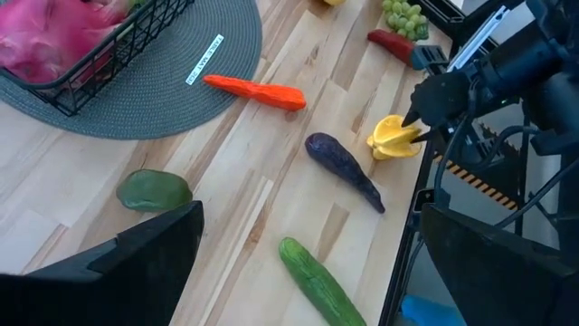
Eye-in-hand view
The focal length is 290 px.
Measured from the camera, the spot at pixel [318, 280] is 36.7 centimetres away.
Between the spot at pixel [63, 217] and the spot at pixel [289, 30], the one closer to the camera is the spot at pixel [63, 217].
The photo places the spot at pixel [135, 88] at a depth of 37.2 centimetres.
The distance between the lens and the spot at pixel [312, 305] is 39.0 centimetres.
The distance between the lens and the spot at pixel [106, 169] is 33.8 centimetres.
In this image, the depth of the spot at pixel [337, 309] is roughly 36.5 centimetres.
